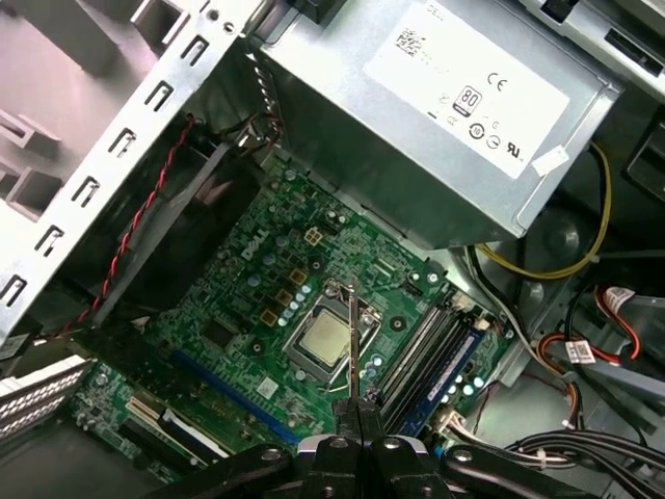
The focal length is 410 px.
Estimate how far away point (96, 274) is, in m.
0.165
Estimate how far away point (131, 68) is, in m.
0.315
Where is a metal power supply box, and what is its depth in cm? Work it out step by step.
Pixel: (447, 113)
Opposite edges: (324, 24), (555, 187)
Size in the image = √((555 − 324)² + (187 − 24)²) = 283 px
Physical size ≈ 11.7 cm
Depth = focal length × physical size ÷ size in the image = 410 × 11.7 ÷ 283 = 17.0 cm
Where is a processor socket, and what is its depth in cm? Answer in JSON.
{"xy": [317, 345], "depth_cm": 30.0}
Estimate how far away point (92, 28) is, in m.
0.285
